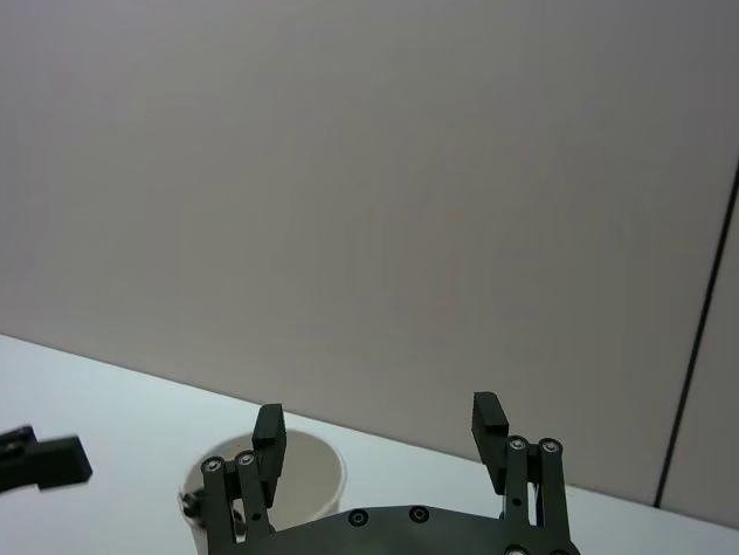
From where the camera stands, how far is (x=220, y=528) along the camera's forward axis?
12.1cm

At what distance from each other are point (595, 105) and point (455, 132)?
0.318ft

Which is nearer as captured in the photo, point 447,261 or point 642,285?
point 642,285

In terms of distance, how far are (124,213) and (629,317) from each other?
50.9cm

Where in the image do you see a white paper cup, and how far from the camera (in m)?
[310, 471], 0.287 m

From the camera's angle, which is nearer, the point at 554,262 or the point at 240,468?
the point at 240,468

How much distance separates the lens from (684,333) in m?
0.332

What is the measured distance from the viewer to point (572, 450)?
0.393 meters

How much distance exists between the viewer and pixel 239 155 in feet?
1.417

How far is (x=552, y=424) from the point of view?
1.289 ft

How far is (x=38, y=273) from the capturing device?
60.8cm

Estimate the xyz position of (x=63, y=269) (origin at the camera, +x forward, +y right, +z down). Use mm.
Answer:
(584, -392, -10)

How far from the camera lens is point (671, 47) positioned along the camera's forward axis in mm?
284

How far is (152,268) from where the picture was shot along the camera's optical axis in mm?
522

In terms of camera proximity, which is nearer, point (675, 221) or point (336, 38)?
point (675, 221)

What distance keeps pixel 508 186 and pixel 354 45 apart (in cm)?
16.3

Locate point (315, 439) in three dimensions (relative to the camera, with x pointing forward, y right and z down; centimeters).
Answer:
(28.5, -3.4, 10.1)

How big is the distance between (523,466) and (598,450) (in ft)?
0.985
